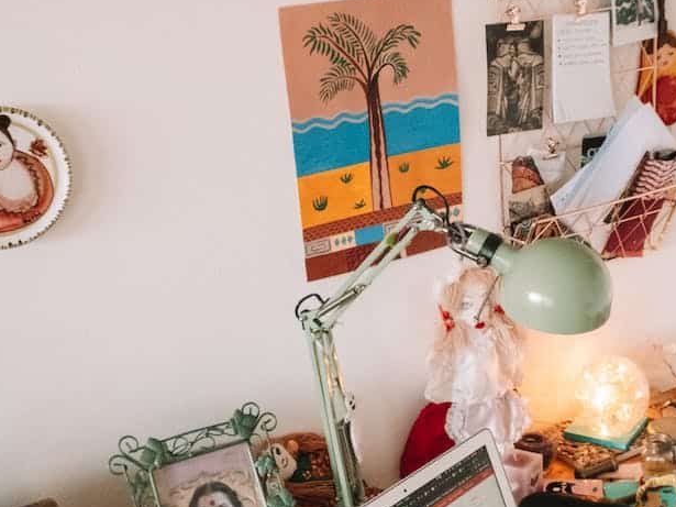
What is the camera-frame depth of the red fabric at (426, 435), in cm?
162.0
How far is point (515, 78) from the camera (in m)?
1.568
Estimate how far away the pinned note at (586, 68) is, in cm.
160.8
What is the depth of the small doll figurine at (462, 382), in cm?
158.8
